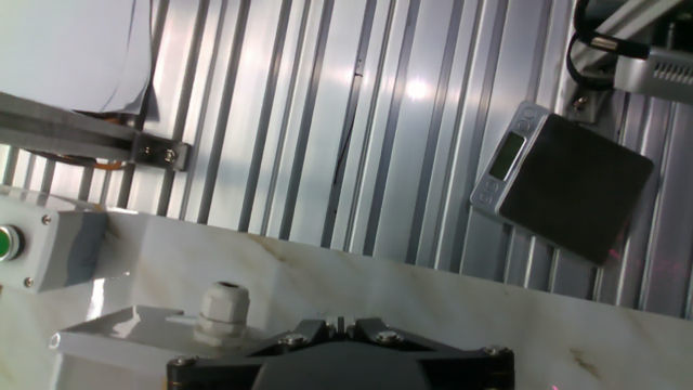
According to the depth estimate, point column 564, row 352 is 432 mm from the camera.
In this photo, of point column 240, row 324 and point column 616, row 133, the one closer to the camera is point column 240, row 324.
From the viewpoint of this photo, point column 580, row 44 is 409 mm away.
